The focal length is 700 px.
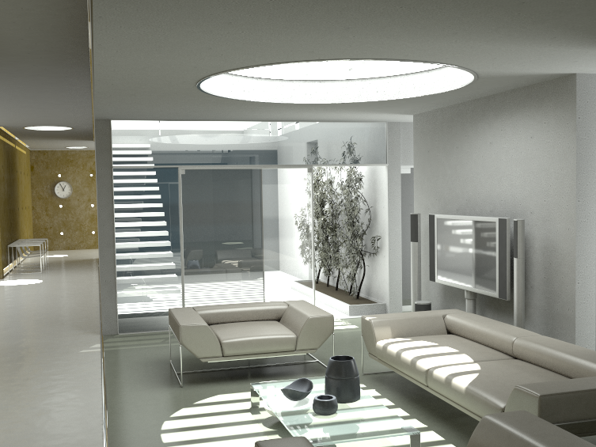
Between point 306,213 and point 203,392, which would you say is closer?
point 203,392

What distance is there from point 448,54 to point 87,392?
419 cm

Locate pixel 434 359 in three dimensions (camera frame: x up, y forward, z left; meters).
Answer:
(-1.06, 5.48, -1.07)

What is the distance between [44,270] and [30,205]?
609 centimetres

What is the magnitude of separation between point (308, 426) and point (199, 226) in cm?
479

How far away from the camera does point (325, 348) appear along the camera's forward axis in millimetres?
7827

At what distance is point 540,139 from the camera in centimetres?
643

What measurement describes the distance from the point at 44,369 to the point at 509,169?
5.07 metres

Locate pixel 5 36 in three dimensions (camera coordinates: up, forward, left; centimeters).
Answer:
(180, 676, 282)

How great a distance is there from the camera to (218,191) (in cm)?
910

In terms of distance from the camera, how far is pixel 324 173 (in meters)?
12.4

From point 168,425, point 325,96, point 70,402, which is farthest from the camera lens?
point 325,96

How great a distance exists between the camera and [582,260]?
19.7 feet

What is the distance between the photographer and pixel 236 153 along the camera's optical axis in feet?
30.1

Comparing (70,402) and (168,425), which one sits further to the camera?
(70,402)

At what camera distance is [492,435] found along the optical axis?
350cm

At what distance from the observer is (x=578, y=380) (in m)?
4.26

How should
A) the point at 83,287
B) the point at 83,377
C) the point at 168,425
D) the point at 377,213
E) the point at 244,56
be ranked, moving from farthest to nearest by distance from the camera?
the point at 83,287 → the point at 377,213 → the point at 83,377 → the point at 168,425 → the point at 244,56

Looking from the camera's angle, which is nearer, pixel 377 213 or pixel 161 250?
pixel 161 250

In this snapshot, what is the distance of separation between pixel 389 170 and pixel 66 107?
6.00 m

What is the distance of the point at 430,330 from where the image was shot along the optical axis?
21.3ft

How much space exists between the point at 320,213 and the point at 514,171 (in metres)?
5.29

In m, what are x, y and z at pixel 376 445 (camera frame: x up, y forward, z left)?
(-1.53, 4.80, -0.54)
